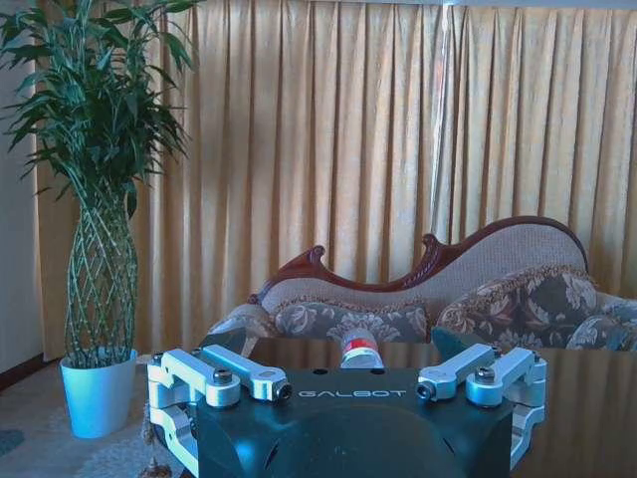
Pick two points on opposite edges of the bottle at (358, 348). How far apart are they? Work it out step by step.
True size ≈ 5.9 cm
Edge pixels: (341, 348), (377, 348)
Apparent size = 377 - 341 = 36 px
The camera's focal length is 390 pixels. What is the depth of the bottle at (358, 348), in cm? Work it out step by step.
Distance = focal length × true size / apparent size = 390 × 5.9 / 36 = 63.9 cm
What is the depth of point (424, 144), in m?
2.448
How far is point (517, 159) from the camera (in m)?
2.491
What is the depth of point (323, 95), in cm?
244.0
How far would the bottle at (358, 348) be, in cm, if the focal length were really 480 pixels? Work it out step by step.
Distance = focal length × true size / apparent size = 480 × 5.9 / 36 = 78.7 cm
